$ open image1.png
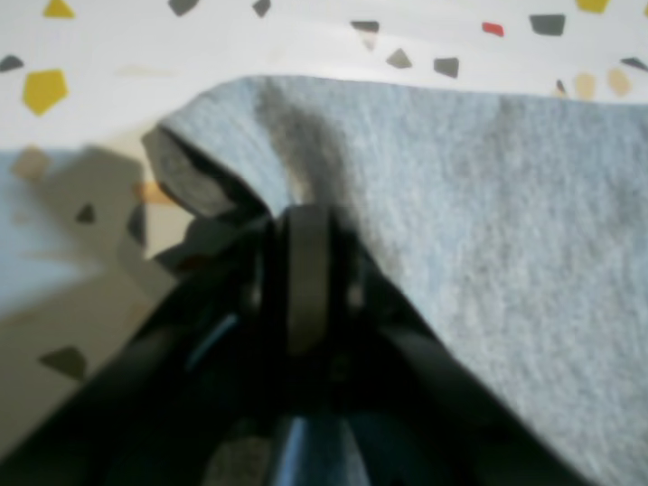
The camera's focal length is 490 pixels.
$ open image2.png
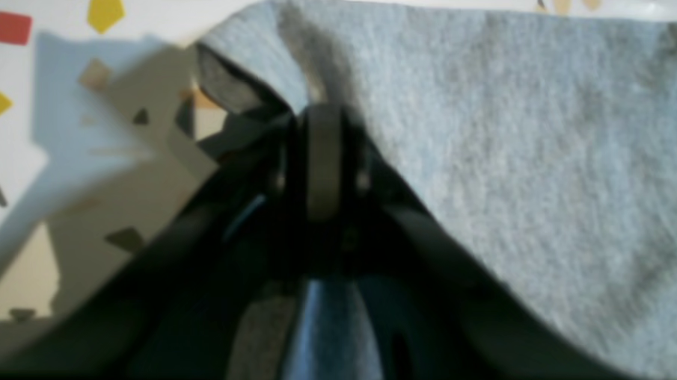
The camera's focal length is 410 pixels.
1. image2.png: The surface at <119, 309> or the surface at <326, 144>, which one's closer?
the surface at <119, 309>
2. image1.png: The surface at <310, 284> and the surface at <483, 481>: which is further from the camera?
the surface at <310, 284>
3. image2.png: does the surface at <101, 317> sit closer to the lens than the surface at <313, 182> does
yes
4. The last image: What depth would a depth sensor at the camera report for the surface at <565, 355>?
~5.7 centimeters
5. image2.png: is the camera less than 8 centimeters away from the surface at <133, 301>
yes
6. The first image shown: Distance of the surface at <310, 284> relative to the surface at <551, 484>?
~5.5 centimeters
